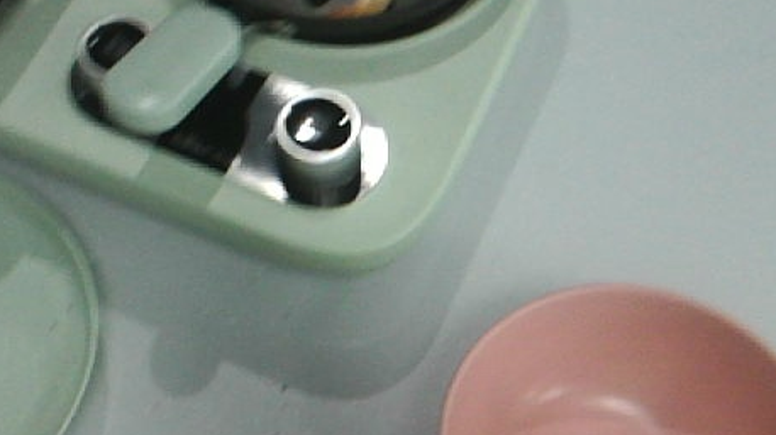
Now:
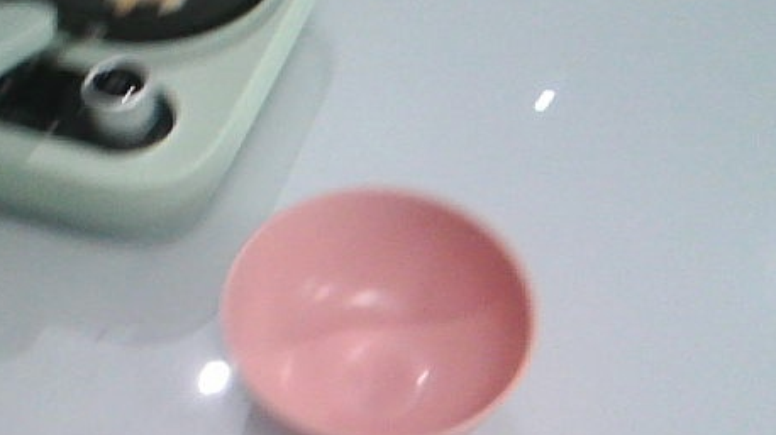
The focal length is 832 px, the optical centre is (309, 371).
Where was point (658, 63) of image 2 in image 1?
out of view
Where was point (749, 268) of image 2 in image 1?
out of view
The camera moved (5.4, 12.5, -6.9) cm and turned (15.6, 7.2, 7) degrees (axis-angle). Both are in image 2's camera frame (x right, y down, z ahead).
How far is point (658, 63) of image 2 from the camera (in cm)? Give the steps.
Same point in image 1: out of view, so can't triangulate
Depth by eye ≈ 55.3 cm
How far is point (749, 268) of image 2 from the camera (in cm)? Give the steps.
Same point in image 1: out of view, so can't triangulate
Depth by eye ≈ 45.8 cm
